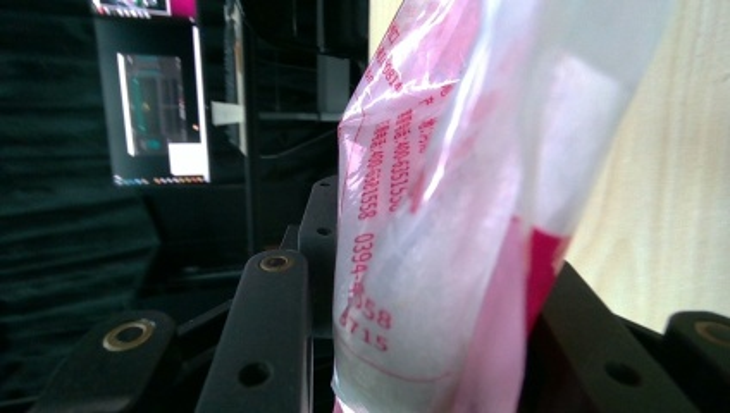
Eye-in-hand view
[request] Estimate, in the real 3D scene, the distance from the point at (31, 322) to the point at (111, 33). Give it in m.
[reply] 2.03
[request] What distance is the point at (129, 123) from the camera at? Give it in m.
[reply] 1.89
[request] Give me the depth of the point at (59, 228). Give it in m.
[reply] 2.42
[request] What's farther from the viewpoint: the point at (31, 322) or the point at (668, 283)?
[reply] point at (31, 322)
[request] Is the point at (2, 155) nearer than 1 meter to the camera or not? Reply YES or NO.
[reply] NO
[request] Depth reading at the point at (112, 190)? Give it in m.
[reply] 2.44
